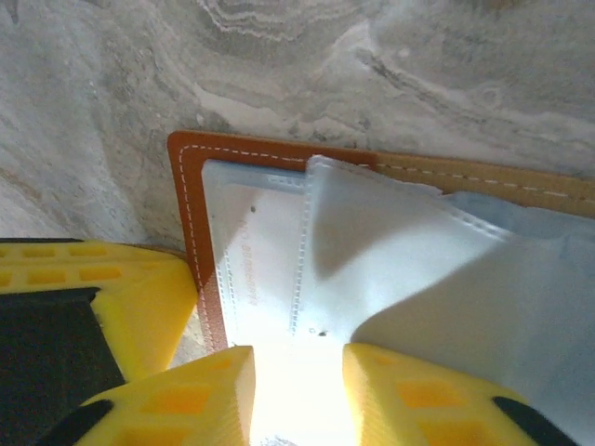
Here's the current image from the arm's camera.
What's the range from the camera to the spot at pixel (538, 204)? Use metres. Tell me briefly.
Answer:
I'd estimate 0.066 m.
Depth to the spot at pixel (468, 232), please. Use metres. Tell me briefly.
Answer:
Approximately 0.071 m.
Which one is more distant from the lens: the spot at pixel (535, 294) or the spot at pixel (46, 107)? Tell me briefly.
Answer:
The farther one is the spot at pixel (46, 107).
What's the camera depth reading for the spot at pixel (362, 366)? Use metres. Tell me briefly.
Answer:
Its depth is about 0.076 m.
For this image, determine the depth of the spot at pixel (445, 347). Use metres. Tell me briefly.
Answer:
Depth: 0.083 m.
